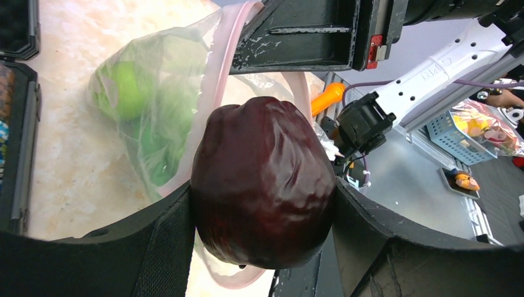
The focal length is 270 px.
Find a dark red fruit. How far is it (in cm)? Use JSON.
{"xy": [262, 176], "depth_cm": 10.8}
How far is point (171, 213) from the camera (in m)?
0.099
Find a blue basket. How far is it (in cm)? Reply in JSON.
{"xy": [448, 137], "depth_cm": 81.5}
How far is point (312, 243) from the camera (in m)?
0.117
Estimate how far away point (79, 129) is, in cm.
34.1
